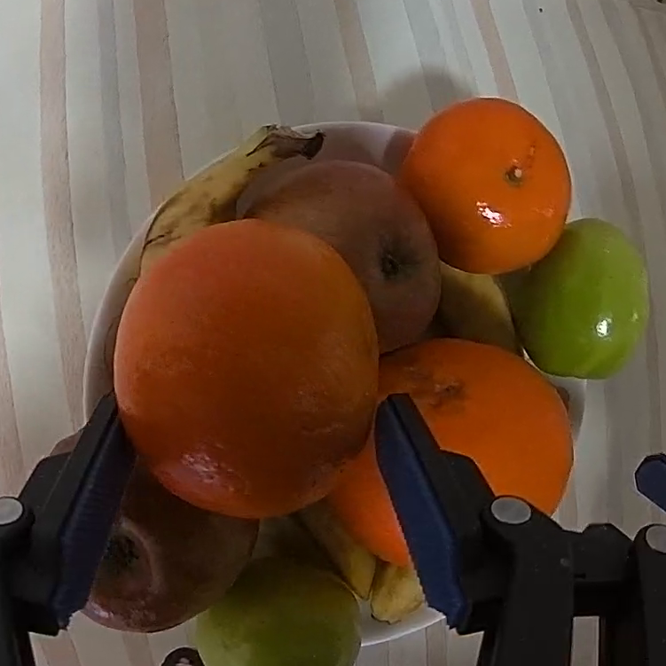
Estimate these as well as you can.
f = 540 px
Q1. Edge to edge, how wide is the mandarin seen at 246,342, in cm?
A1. 5.3

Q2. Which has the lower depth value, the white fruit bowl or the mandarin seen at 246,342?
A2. mandarin

